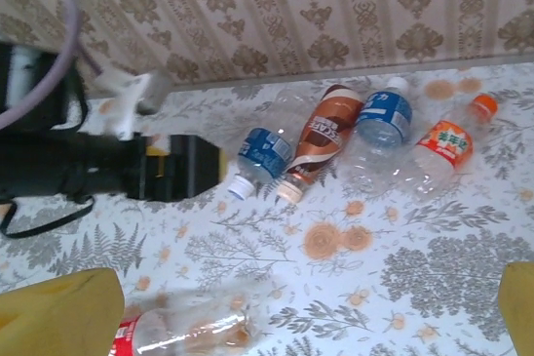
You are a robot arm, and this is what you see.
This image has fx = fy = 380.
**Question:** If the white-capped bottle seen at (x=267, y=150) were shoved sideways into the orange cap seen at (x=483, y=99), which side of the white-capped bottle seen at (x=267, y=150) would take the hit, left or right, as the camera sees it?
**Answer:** Right.

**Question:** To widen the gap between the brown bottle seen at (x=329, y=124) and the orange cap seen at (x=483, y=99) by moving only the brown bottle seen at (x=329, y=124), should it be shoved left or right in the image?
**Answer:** Left.

